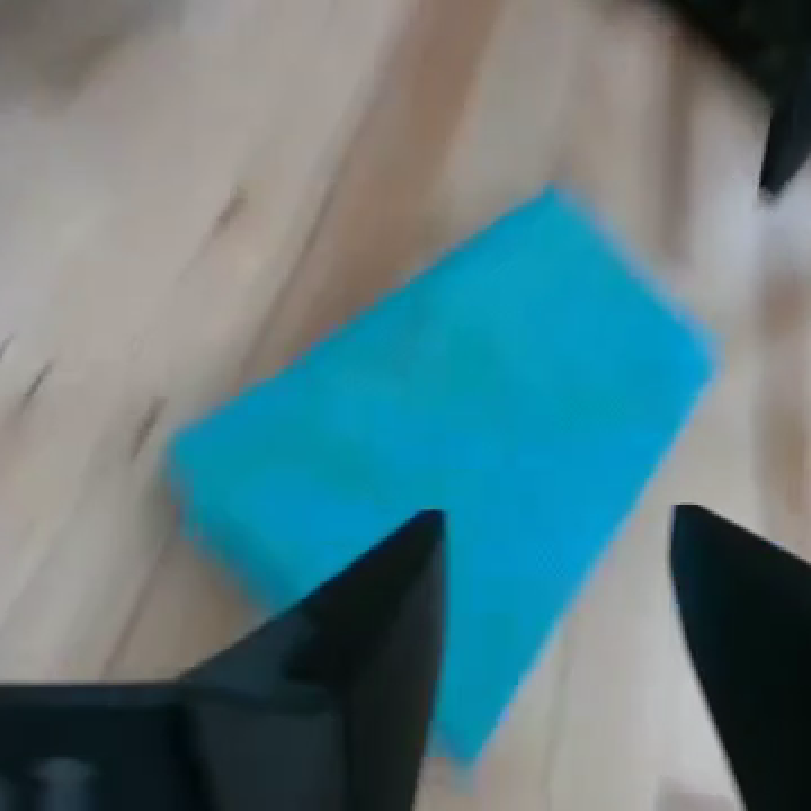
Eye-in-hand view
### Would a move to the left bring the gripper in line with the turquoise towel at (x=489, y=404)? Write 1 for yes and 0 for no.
1

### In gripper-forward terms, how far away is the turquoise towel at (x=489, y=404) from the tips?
12.2 cm.

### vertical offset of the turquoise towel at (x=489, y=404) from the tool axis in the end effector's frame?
Down by 2.1 cm.

